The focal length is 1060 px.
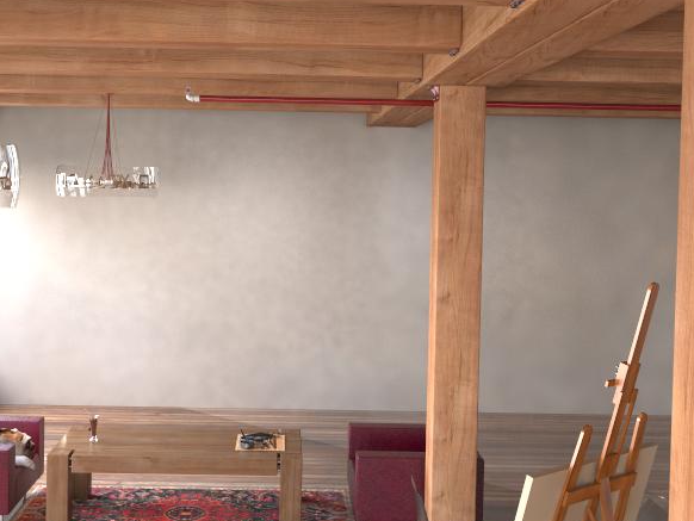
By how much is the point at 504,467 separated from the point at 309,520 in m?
2.37

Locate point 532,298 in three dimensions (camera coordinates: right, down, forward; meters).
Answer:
(2.01, 0.41, 11.62)

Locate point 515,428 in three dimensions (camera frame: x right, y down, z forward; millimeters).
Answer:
(1712, 1708, 10924)

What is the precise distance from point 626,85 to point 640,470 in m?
3.91

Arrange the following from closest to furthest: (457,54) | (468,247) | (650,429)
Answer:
1. (457,54)
2. (468,247)
3. (650,429)

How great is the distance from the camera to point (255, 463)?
7272 millimetres

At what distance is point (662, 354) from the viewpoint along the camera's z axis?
11.7m

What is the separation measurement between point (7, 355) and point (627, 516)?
892 cm

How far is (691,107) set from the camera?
102 inches

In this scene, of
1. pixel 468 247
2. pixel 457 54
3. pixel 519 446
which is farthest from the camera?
pixel 519 446

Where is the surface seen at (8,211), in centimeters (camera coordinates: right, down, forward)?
(-364, -53, 1121)

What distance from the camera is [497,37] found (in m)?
4.62

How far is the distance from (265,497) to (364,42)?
13.8ft

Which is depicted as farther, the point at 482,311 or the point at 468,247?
the point at 482,311

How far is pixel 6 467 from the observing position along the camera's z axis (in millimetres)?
7091

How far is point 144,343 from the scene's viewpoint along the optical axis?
37.4 ft

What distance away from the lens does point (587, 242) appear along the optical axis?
38.1ft

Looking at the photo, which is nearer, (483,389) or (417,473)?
(417,473)

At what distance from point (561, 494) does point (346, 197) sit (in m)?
8.23

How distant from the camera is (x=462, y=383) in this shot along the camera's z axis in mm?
6865

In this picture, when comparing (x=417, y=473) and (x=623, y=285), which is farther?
(x=623, y=285)

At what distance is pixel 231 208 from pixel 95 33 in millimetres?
6240

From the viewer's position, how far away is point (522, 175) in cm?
1152
